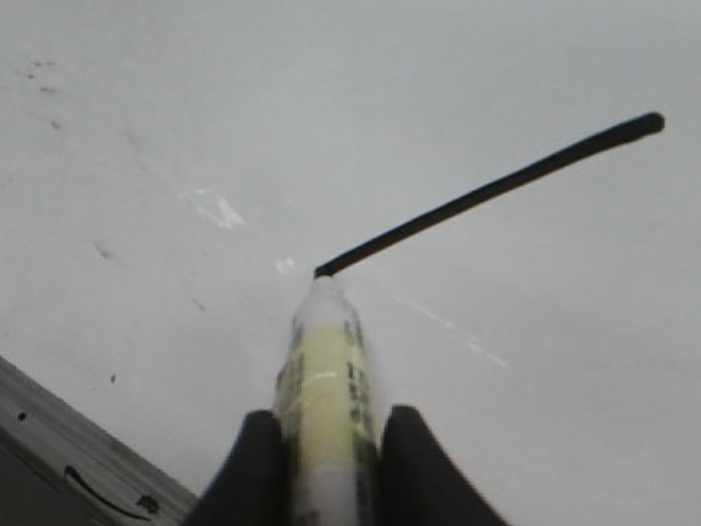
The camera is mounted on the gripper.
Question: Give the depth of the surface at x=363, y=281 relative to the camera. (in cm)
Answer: Estimated at 18.0 cm.

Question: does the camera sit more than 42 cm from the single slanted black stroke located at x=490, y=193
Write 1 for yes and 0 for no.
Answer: 0

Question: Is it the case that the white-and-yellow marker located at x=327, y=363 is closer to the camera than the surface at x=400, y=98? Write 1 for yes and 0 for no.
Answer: 1

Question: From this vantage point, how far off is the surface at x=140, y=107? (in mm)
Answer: That's 208 mm.

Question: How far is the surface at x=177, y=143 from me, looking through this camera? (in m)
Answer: It's about 0.203 m away.

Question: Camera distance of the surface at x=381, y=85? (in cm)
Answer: It's about 18.0 cm away.

